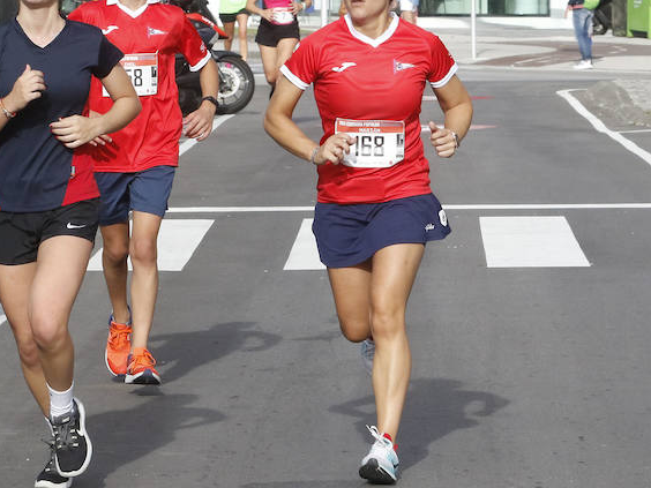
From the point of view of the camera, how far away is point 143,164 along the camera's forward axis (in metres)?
9.61

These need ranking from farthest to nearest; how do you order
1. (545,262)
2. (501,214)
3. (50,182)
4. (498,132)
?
(498,132), (501,214), (545,262), (50,182)

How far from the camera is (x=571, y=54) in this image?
39.7 m

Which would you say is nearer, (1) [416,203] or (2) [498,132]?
(1) [416,203]

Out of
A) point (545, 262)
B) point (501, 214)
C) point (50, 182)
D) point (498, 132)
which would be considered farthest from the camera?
point (498, 132)

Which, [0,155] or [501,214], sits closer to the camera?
[0,155]

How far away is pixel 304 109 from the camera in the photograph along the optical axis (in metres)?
26.8

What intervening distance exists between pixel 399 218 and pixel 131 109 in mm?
909

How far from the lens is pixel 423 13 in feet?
185

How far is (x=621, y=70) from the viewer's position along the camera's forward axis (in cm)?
3462

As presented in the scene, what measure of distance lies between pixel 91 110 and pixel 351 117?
1092mm

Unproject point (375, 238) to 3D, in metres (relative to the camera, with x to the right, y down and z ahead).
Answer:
(0.16, -0.02, 7.39)

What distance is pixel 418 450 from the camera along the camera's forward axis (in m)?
7.87

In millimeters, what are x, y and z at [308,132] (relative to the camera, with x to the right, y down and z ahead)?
(-161, -1079, 22741)

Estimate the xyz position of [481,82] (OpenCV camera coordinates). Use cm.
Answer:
(212, -220, 3199)

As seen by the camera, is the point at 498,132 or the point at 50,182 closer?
the point at 50,182

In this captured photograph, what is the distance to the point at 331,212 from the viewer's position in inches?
294

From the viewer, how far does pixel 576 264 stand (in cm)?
1291

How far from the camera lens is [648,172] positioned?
1863 centimetres

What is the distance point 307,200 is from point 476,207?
1367 millimetres

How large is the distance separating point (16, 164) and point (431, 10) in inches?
1929

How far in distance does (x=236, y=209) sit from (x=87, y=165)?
910 cm

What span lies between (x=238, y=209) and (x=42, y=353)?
9.16m
